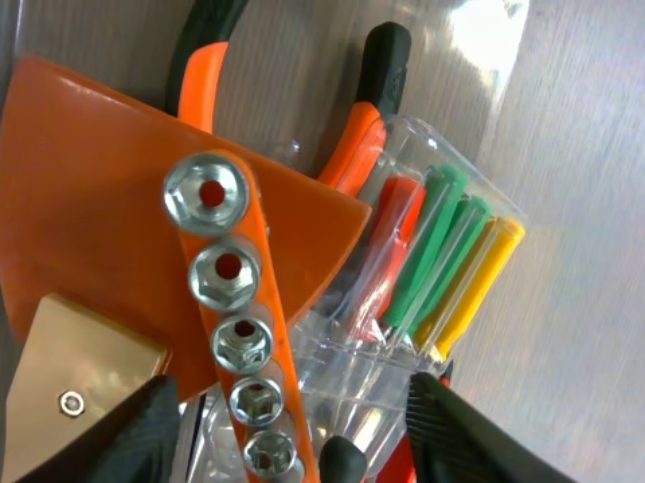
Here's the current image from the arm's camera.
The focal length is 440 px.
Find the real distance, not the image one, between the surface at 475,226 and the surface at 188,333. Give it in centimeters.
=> 9.1
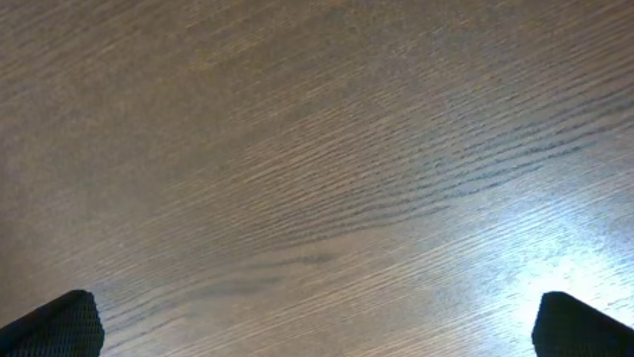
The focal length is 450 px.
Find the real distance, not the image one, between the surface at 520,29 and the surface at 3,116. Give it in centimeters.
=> 30.3
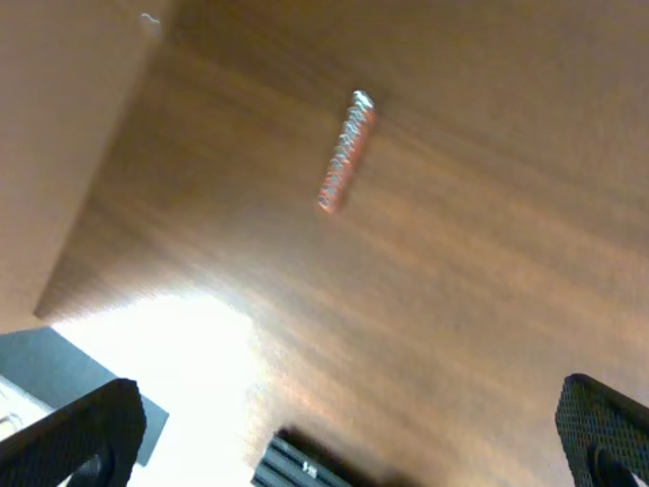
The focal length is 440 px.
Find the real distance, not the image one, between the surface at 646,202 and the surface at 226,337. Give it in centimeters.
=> 43.4
